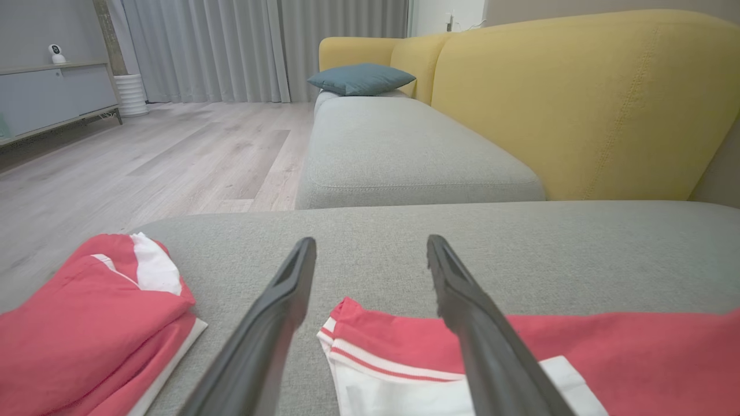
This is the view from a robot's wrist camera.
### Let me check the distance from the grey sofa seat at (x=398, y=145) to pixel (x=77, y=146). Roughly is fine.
237 cm.

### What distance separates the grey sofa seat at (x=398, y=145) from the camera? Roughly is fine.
69 cm.

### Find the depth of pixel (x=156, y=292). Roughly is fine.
22 cm.

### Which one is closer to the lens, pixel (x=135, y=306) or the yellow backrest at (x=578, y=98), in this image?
Pixel (x=135, y=306).

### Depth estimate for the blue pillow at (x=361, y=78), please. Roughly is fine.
154 cm.

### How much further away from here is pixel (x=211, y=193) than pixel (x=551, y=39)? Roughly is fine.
58 cm.

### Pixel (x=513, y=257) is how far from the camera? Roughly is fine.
30 cm.

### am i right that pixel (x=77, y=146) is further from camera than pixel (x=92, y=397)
Yes.

